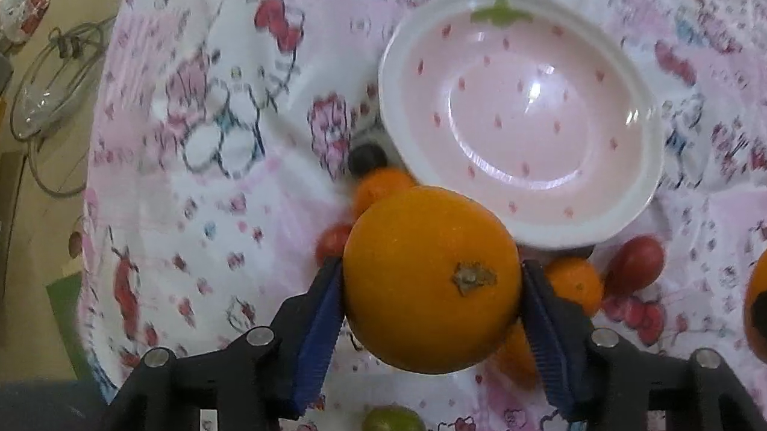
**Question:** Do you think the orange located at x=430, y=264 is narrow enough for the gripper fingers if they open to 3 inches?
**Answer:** yes

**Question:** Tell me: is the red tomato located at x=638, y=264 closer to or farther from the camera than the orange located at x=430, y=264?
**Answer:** farther

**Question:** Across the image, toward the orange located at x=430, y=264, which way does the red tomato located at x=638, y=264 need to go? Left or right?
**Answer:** left

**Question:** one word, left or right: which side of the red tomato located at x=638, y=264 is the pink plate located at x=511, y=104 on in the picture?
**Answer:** left

